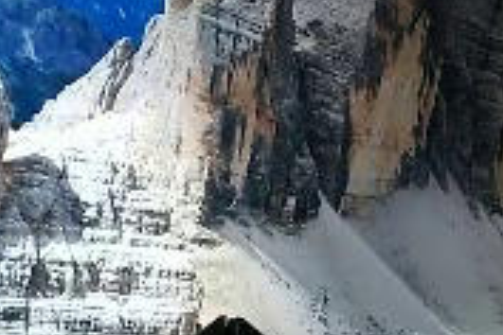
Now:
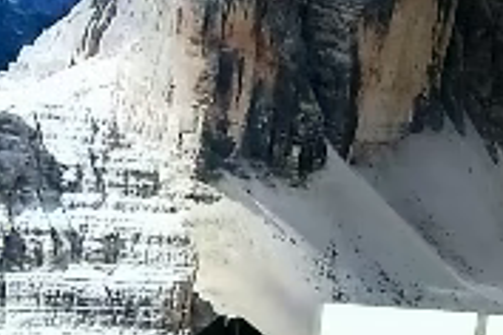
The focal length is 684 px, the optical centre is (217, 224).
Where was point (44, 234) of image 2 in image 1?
[66, 265]
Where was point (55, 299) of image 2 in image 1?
[73, 325]
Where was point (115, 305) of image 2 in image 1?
[126, 333]
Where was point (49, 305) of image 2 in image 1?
[68, 330]
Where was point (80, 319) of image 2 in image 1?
out of view
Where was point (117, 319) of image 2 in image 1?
out of view
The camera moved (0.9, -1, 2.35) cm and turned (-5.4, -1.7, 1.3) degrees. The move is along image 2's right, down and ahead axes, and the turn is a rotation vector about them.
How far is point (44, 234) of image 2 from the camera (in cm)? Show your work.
In image 1: (66, 265)
Lens distortion: small
Without the rotation = (66, 265) rotated by (5.4, 1.7, -1.3) degrees = (88, 204)
Parallax in x = 88 − 44 = 44 px
Pixels from centre = 88 − 217 = -129 px
Depth = (focal length × move right − pixels from centre × move ahead) / parallax = (684 × 0.9 − (-129) × 2.35) / 44 = (615.6 − (-303.15)) / 44 = 918.75 / 44 = 20.9 cm
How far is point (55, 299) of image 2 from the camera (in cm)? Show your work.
In image 1: (73, 325)
Lens distortion: small
Without the rotation = (73, 325) rotated by (5.4, 1.7, -1.3) degrees = (97, 262)
Parallax in x = 97 − 55 = 42 px
Pixels from centre = 97 − 217 = -120 px
Depth = (focal length × move right − pixels from centre × move ahead) / parallax = (684 × 0.9 − (-120) × 2.35) / 42 = (615.6 − (-282)) / 42 = 897.6 / 42 = 21.4 cm
